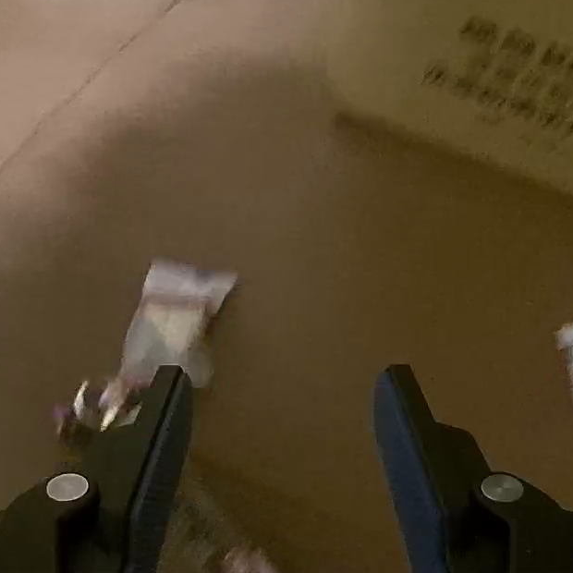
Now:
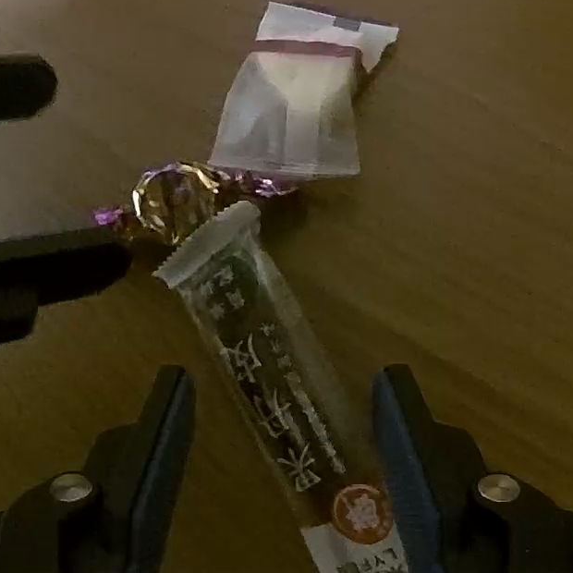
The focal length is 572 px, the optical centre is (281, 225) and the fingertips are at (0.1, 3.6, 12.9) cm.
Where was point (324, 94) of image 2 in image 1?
[186, 334]
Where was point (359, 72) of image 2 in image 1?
[207, 316]
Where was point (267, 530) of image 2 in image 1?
out of view
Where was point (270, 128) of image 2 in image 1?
[154, 356]
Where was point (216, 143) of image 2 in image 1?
[122, 367]
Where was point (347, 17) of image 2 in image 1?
[203, 270]
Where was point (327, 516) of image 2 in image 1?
[222, 570]
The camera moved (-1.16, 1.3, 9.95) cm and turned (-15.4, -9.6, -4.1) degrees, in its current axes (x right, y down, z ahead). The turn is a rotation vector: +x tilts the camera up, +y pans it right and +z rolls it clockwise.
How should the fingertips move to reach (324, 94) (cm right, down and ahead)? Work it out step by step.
In image 1: (186, 334)
Lens distortion: small
With the camera's turn undone = (186, 334) rotated by (15.4, 9.6, 4.1) degrees = (282, 175)
Parallax in y = 175 − 94 = 81 px
Pixels from centre = 175 − 225 = -50 px
Depth = (focal length × move down − pixels from centre × move ahead) / parallax = (572 × 1.3 − (-50) × 9.95) / 81 = (743.6 − (-497.5)) / 81 = 1241.1 / 81 = 15.3 cm
Right of the camera = (x − centre x) × depth / focal length = (324 − 281) × 15.3 / 572 = 1.2 cm
Down from the camera = (y − centre y) × depth / focal length = (94 − 225) × 15.3 / 572 = -3.5 cm
Offset = (right, down, depth) − fingertips = (1.2, -3.5, 15.3) − (0.1, 3.6, 12.9) = (1.1, -7.1, 2.4) cm
If I closed now, would that point be between the fingertips? no
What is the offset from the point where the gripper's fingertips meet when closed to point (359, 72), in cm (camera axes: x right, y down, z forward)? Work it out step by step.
In image 1: (207, 316)
Lens distortion: small
With the camera's turn undone = (207, 316) rotated by (15.4, 9.6, 4.1) degrees = (303, 159)
Parallax in y = 159 − 72 = 87 px
Pixels from centre = 159 − 225 = -66 px
Depth = (focal length × move down − pixels from centre × move ahead) / parallax = (572 × 1.3 − (-66) × 9.95) / 87 = (743.6 − (-656.7)) / 87 = 1400.3 / 87 = 16.1 cm
Right of the camera = (x − centre x) × depth / focal length = (359 − 281) × 16.1 / 572 = 2.2 cm
Down from the camera = (y − centre y) × depth / focal length = (72 − 225) × 16.1 / 572 = -4.3 cm
Offset = (right, down, depth) − fingertips = (2.2, -4.3, 16.1) − (0.1, 3.6, 12.9) = (2.1, -7.9, 3.2) cm
If I closed now, would that point be between the fingertips? no
